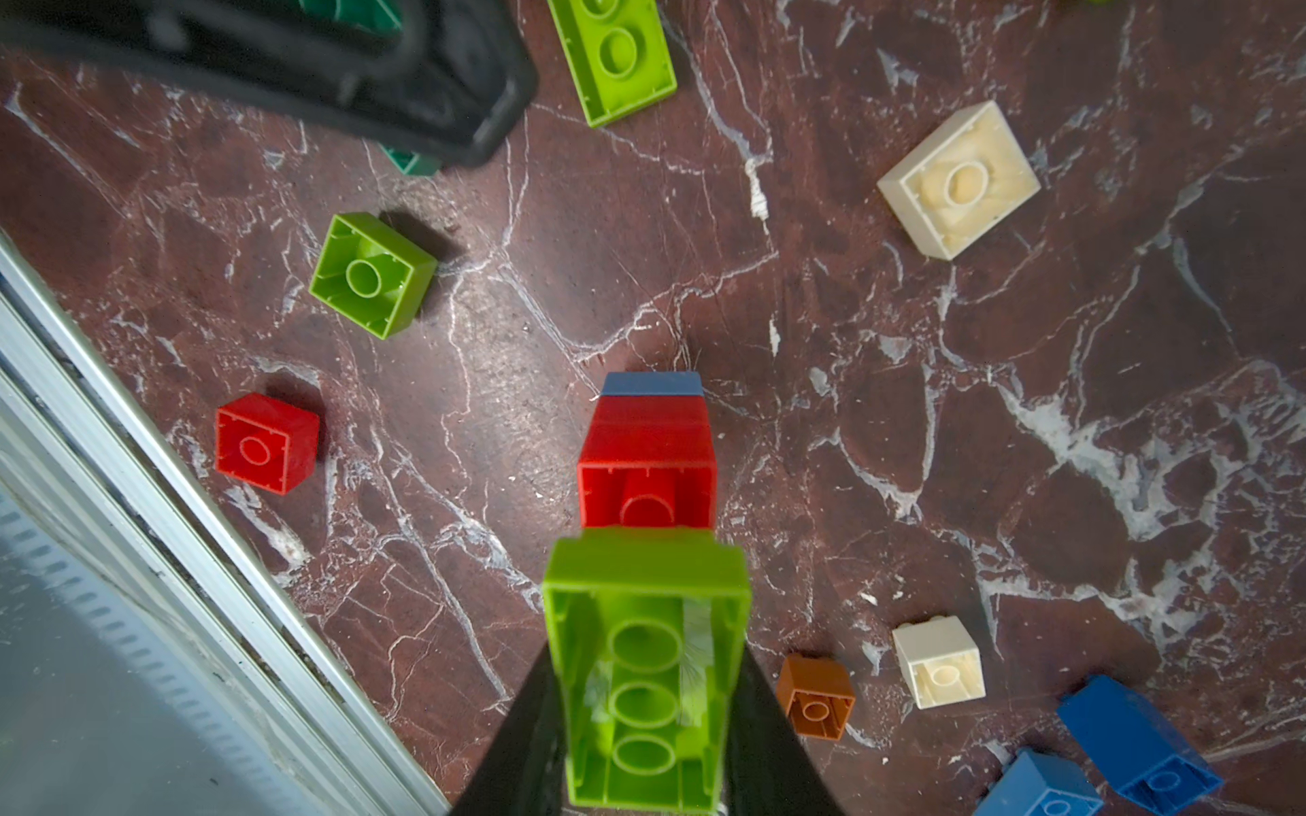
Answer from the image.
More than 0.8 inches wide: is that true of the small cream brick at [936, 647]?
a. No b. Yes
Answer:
b.
